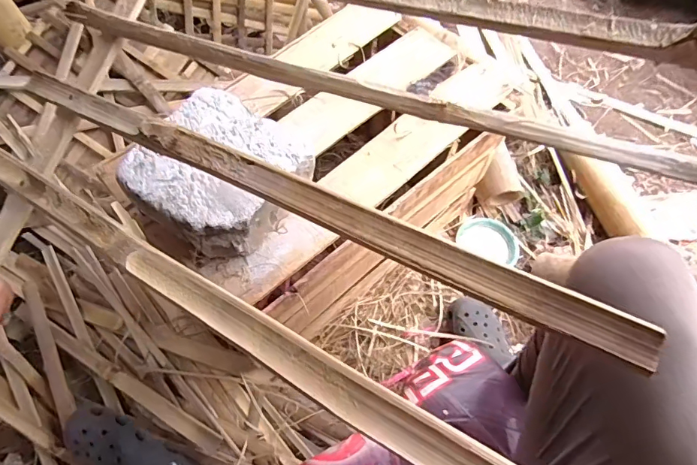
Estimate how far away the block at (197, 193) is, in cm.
59.8
